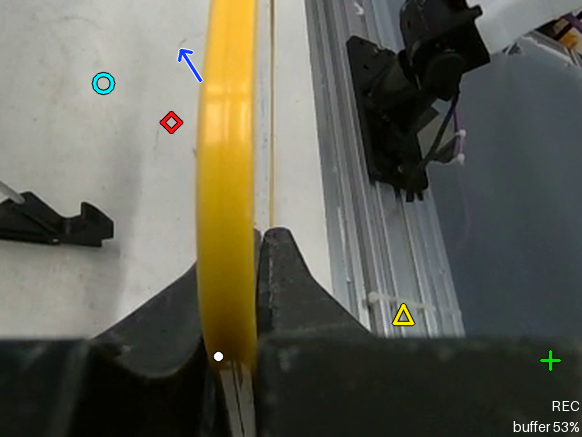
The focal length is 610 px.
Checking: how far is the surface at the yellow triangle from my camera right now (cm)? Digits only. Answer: 52.5
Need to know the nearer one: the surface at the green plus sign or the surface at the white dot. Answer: surface at the green plus sign
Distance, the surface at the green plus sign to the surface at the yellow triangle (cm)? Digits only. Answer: 50.2
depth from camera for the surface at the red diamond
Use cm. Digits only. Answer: 49.6
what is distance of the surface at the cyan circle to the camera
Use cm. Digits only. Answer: 48.0
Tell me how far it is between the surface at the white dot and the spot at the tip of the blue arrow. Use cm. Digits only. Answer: 50.7
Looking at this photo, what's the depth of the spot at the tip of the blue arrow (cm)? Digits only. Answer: 54.4
